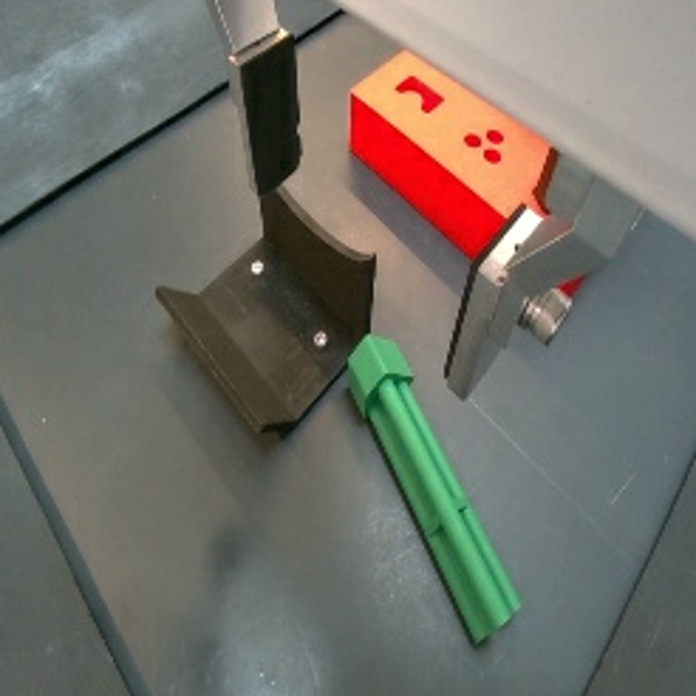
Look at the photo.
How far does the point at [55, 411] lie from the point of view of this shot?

31.5 centimetres

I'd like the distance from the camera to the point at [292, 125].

18.1 centimetres

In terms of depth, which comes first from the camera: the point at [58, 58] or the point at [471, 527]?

the point at [471, 527]

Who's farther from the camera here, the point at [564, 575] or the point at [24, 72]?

the point at [24, 72]

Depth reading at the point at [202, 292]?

35.4 centimetres

